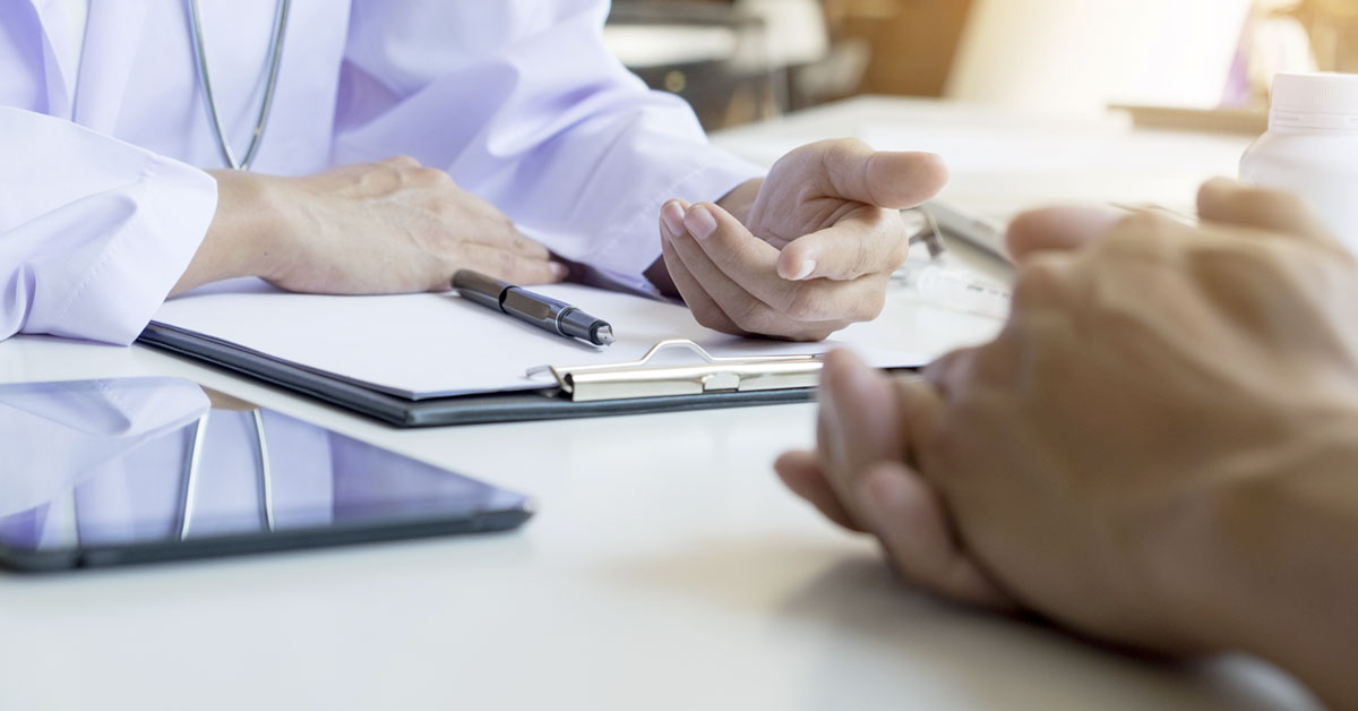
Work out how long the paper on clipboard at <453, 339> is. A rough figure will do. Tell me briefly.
Estimated 32 cm.
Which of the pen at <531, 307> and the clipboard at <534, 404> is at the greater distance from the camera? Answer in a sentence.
The pen is further away.
